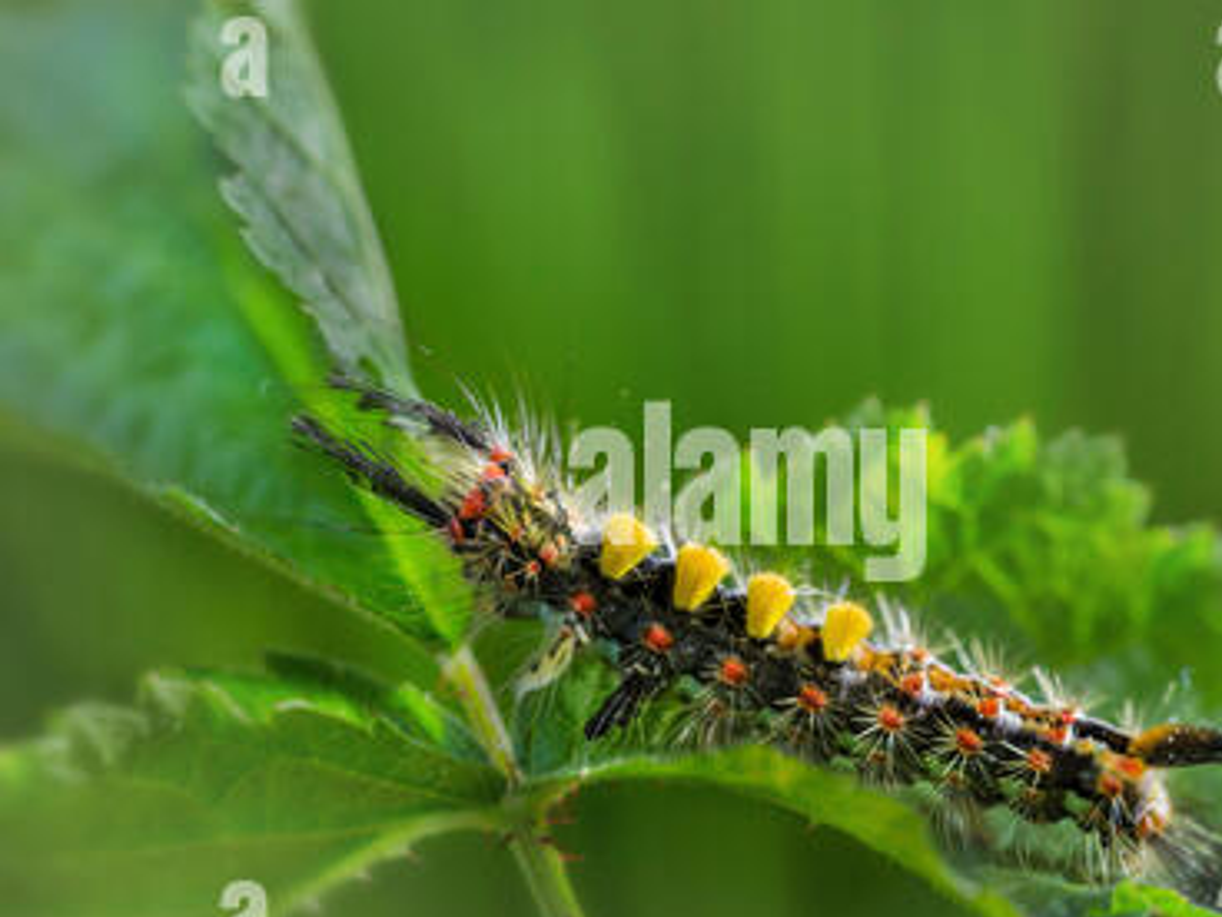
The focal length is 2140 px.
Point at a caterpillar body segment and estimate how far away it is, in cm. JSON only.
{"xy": [785, 649], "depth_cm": 6.9}
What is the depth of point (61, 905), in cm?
6.2
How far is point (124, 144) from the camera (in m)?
0.070
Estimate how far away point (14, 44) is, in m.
0.075
